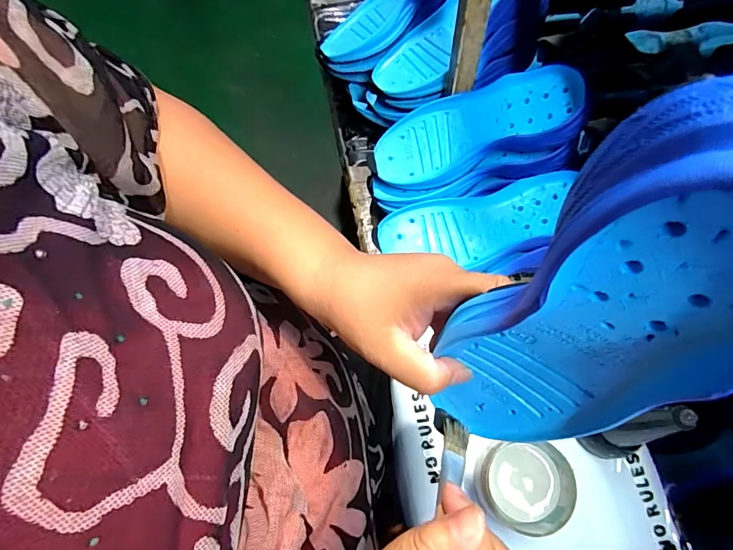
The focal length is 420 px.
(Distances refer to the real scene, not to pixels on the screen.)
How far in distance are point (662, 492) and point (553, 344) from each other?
35.4cm

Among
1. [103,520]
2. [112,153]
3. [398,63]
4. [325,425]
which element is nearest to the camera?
[103,520]

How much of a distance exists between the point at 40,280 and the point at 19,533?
0.079m

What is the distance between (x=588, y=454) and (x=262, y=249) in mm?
385

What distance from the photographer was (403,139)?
1.640 ft

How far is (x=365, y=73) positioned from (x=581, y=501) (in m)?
0.560

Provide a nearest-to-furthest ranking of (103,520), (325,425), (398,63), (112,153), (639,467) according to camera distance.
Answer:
(103,520)
(112,153)
(325,425)
(639,467)
(398,63)

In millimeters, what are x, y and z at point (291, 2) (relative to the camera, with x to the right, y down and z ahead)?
(-298, -1118, 1790)

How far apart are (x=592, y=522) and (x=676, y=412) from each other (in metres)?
0.174

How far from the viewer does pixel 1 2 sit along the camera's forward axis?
0.687 ft

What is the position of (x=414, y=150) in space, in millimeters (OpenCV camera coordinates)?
(59, -146, 494)

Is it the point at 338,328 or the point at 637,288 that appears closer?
the point at 637,288

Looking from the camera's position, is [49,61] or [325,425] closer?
[49,61]

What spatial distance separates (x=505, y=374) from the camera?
0.226 m

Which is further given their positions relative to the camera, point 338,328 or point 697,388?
point 338,328

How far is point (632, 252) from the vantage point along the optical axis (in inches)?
4.77

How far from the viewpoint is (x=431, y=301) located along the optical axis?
0.224 m

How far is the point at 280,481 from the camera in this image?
0.827ft

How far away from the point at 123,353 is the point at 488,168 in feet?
1.319

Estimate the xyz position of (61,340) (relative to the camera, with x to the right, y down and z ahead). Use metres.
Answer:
(-0.101, 0.022, 0.150)

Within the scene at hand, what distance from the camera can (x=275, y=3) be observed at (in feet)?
6.013

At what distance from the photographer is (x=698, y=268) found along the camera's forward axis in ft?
0.374

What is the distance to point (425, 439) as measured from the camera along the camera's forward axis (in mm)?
425
